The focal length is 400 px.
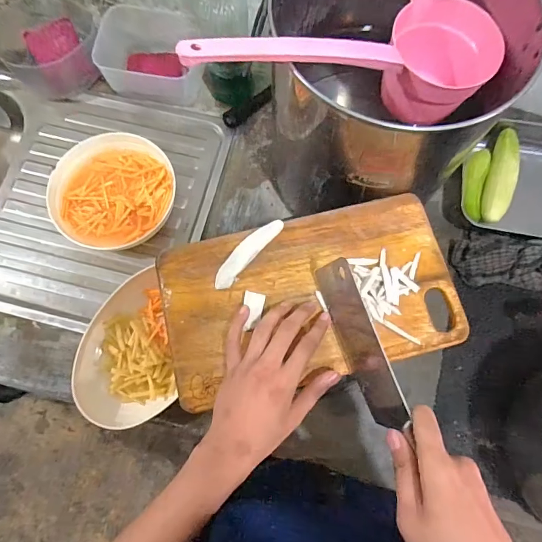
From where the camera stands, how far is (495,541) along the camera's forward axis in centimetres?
26.4

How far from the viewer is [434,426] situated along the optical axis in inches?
12.31

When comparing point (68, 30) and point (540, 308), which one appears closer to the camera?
point (540, 308)

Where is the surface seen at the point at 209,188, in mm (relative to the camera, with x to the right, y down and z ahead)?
(-100, -135, 652)

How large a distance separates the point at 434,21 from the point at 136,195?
1.547 feet

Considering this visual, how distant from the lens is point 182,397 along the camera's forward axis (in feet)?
1.349

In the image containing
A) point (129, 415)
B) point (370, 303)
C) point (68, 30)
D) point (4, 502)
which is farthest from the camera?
point (4, 502)

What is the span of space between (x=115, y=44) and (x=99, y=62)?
0.075m

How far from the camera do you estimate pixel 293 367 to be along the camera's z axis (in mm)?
381

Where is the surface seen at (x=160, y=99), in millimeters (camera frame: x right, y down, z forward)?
(-189, -293, 683)

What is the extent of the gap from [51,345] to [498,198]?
0.696 metres

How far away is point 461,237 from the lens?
0.614 meters

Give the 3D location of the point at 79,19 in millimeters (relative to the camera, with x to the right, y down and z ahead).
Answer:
(-337, -443, 703)

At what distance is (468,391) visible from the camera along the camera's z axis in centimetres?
56.7

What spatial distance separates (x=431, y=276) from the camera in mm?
447

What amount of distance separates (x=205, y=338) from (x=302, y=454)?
24.4cm

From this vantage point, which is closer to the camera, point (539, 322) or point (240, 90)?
point (539, 322)

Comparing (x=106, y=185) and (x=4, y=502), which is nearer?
(x=106, y=185)

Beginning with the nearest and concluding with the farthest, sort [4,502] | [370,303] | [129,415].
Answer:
[370,303] < [129,415] < [4,502]

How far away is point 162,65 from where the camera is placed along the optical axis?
72.9cm

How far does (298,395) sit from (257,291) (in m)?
0.117

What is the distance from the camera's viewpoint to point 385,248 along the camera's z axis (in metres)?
0.452

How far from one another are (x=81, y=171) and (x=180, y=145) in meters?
0.162
